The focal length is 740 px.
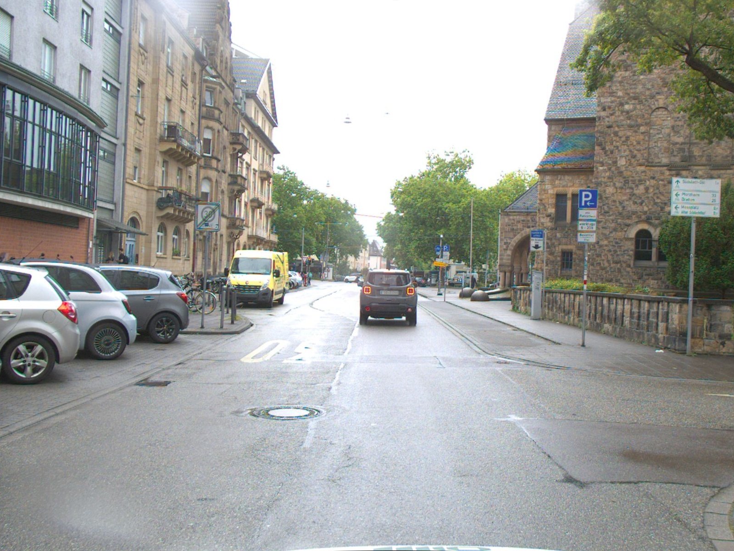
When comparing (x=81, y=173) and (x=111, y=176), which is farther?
(x=111, y=176)

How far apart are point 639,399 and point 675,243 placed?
2351cm

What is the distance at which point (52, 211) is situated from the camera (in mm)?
29098

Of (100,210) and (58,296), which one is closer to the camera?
(58,296)

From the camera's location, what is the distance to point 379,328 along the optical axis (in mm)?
21712

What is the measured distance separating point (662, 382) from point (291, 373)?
19.6ft

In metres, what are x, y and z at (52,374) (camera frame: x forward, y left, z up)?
(9.93, 4.14, -1.24)

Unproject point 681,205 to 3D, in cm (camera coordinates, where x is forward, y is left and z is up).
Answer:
(1515, -651, 140)

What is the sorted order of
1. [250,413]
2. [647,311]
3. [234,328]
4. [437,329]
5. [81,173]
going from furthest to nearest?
[81,173]
[437,329]
[234,328]
[647,311]
[250,413]

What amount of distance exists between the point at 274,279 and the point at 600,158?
1616 cm

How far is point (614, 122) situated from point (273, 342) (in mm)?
23811

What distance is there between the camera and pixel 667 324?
16.1 m

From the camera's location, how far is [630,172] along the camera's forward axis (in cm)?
3399

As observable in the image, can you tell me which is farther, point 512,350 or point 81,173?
point 81,173

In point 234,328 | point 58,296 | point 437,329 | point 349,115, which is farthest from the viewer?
point 349,115

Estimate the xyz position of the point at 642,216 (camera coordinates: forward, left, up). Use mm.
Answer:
(33747, -12689, 2596)

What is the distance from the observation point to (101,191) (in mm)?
37471

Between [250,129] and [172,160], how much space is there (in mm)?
29762

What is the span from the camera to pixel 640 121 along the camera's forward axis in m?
33.8

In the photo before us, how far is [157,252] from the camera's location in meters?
44.6

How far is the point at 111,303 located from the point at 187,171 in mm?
39733

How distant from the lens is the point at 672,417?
8253mm

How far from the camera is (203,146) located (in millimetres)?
58243
